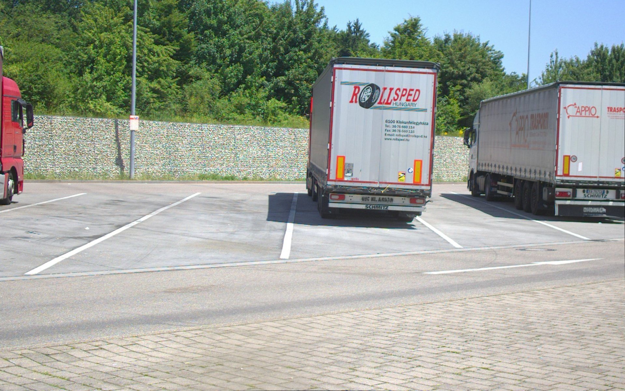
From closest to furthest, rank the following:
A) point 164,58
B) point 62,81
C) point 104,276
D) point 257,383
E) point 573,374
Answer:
point 257,383, point 573,374, point 104,276, point 62,81, point 164,58

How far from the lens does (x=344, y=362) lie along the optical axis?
8.14m

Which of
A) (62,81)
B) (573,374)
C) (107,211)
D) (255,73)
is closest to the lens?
(573,374)

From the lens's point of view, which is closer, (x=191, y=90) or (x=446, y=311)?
(x=446, y=311)

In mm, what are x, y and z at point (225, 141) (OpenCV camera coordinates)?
(-3996, -2351, 52425)

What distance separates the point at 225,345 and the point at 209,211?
21080 millimetres

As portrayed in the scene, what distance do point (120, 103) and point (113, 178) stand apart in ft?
17.3

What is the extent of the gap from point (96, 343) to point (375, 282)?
7038mm

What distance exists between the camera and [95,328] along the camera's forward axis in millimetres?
10216

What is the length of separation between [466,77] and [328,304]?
195ft

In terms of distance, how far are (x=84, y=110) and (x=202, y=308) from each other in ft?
129

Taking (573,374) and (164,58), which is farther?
(164,58)

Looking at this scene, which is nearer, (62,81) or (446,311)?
(446,311)

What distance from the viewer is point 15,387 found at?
6984mm

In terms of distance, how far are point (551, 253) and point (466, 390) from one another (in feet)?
46.7

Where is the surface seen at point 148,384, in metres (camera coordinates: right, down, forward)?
(-1.04, 1.23, 7.18)

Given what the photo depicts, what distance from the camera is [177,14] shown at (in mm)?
56153

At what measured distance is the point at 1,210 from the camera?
27070mm

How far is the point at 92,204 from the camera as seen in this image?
30776mm

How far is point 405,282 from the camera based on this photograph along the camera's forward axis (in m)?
15.0

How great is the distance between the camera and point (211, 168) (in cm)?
5144

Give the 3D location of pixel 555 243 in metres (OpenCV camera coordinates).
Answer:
(5.38, 1.14, 24.50)

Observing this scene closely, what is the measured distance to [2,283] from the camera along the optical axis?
14.4 metres
